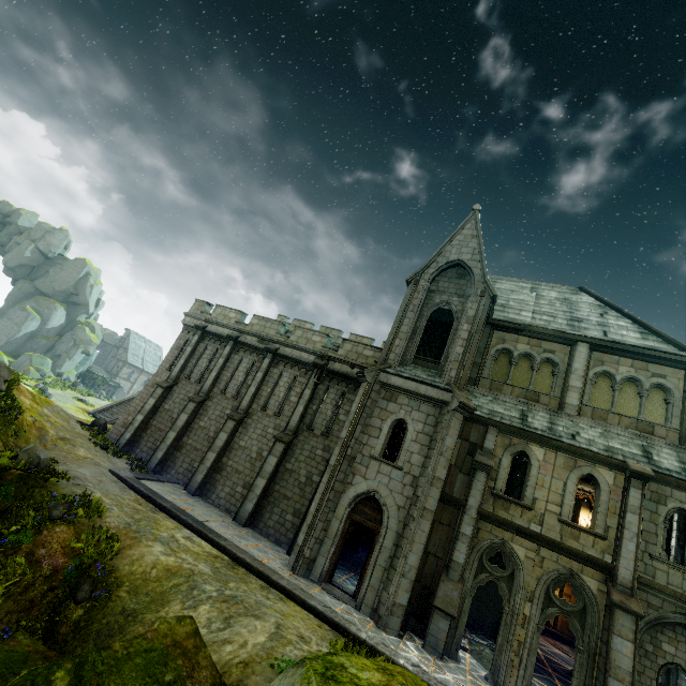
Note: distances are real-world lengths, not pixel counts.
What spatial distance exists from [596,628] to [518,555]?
272 centimetres

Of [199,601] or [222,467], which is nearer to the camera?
[199,601]

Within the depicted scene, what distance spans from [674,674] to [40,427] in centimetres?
2696

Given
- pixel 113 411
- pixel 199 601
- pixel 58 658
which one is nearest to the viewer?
pixel 58 658

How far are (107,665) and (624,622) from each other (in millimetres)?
13798

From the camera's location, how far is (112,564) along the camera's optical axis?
380 inches

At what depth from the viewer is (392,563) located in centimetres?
1264

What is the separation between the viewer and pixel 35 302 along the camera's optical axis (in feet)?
170

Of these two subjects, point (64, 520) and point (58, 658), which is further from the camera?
point (64, 520)

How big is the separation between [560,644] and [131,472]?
26.3 meters

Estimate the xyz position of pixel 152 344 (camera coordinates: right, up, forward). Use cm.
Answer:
(-4049, -34, 7300)

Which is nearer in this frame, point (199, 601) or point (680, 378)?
point (199, 601)

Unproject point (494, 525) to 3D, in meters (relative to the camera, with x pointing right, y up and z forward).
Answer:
(5.76, -6.94, 13.03)

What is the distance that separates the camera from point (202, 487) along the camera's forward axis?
18.0 meters

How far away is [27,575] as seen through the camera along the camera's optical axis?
8766mm

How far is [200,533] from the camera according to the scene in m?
13.0

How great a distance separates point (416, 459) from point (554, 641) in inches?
704

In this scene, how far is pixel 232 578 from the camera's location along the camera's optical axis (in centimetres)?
1083

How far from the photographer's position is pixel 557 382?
626 inches

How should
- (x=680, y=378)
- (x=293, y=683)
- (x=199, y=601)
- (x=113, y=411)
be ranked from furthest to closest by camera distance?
(x=113, y=411), (x=680, y=378), (x=199, y=601), (x=293, y=683)

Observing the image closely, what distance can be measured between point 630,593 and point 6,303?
73.3 metres

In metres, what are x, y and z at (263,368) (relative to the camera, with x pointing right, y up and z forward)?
(-4.82, -1.52, 20.69)

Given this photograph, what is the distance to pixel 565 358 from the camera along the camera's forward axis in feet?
53.4
